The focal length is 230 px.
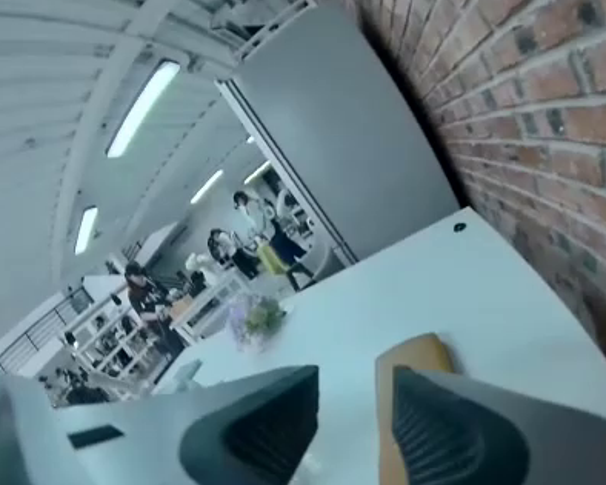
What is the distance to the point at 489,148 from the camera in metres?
0.422

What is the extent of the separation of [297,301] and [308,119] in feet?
2.161

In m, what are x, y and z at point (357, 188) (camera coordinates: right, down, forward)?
(0.208, -0.213, 0.880)

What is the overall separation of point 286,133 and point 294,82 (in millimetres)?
194

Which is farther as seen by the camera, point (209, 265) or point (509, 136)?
point (209, 265)

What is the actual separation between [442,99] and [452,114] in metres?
0.060

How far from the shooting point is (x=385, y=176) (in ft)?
2.715

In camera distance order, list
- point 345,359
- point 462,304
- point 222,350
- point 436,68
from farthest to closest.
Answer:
point 222,350
point 436,68
point 345,359
point 462,304

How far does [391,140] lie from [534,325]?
2.579ft

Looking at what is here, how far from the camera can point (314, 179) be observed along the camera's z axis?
0.917 meters

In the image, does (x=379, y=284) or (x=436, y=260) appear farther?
(x=379, y=284)

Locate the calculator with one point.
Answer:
(419, 354)

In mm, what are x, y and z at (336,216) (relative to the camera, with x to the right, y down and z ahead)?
(134, -109, 951)

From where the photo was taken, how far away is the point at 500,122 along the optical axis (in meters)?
0.317

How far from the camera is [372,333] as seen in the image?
0.304 meters

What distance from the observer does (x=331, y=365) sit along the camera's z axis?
30.7cm

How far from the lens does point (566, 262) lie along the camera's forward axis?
11.03 inches

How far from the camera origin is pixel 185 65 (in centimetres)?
181.8
